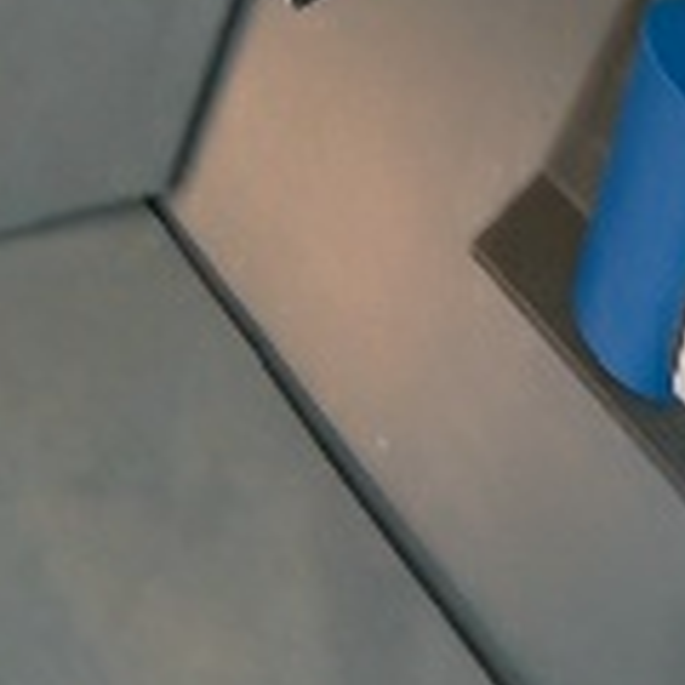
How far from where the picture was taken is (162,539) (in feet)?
1.406

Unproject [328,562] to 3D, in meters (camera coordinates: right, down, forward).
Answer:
(-0.005, 0.075, 0.414)

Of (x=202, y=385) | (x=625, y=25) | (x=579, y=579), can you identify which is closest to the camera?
(x=625, y=25)

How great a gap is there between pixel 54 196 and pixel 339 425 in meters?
0.180

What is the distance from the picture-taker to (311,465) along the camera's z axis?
431mm

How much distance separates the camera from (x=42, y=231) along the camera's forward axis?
0.495 meters

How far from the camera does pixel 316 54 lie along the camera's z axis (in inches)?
16.61

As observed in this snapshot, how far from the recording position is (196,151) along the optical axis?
476mm

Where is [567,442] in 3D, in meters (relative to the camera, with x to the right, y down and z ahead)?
(0.094, 0.031, 0.363)

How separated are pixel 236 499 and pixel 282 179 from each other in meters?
0.118

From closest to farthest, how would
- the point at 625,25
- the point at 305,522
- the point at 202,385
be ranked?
the point at 625,25
the point at 305,522
the point at 202,385

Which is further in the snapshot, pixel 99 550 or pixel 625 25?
pixel 99 550

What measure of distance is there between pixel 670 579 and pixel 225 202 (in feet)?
0.850

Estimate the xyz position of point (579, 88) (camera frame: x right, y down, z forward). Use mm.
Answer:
(92, -74, 337)

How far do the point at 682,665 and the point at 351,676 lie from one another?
0.141m

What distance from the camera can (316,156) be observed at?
0.428 meters

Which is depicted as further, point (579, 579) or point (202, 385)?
point (202, 385)

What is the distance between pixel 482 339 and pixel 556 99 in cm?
8.4

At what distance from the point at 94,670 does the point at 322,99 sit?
21.9 cm

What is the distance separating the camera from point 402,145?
398mm

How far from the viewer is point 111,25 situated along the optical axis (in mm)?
448

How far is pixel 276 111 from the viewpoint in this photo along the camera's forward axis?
1.445ft
